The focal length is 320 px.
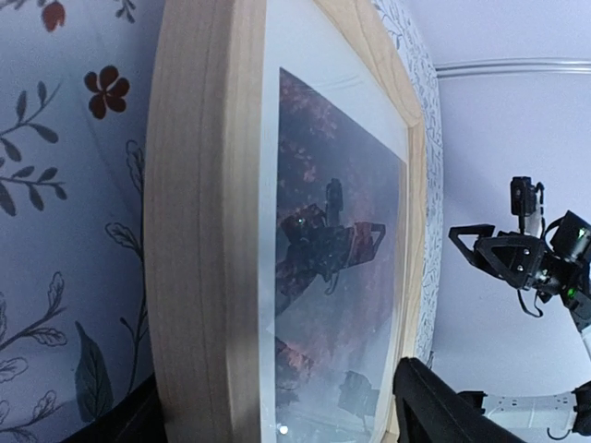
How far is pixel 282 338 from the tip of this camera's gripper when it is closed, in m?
0.040

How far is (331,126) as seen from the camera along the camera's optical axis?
0.172 m

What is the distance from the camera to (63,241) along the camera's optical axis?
2.85 inches

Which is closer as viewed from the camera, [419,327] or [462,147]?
[419,327]

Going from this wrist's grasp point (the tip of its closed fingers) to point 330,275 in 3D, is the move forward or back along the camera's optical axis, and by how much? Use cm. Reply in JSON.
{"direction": "forward", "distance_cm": 8.2}

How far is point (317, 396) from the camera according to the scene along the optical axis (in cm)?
16.6

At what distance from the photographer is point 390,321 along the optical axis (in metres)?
0.306

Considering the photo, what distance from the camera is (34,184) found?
0.212 feet

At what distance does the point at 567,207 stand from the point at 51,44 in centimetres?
85.2

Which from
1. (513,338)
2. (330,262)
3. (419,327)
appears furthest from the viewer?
(513,338)

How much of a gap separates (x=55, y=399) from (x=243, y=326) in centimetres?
6.6

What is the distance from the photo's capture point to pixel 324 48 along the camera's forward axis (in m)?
0.162

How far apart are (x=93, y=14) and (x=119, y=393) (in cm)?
12.5

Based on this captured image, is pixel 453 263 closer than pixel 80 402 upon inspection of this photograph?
No

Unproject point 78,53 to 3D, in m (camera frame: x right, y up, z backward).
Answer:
(-0.064, 0.049, -0.070)

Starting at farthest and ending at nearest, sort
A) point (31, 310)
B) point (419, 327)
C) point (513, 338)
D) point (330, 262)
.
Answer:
point (513, 338), point (419, 327), point (330, 262), point (31, 310)

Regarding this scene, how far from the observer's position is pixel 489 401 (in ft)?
1.486

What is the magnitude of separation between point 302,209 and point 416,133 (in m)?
0.251

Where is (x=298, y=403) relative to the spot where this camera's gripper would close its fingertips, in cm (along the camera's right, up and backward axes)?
(0.3, -4.8, -5.4)

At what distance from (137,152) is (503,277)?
39.2 centimetres

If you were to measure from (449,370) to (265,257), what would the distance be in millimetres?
797

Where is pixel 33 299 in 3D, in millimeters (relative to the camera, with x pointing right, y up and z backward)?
(-71, -23, -64)

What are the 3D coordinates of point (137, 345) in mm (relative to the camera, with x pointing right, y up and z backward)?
(-53, -43, -92)

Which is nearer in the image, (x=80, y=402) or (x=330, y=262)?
(x=80, y=402)

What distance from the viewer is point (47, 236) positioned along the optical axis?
2.69 inches

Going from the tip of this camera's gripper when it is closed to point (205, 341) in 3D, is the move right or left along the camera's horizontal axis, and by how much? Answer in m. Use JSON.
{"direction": "left", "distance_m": 0.020}

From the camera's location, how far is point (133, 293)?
0.092 meters
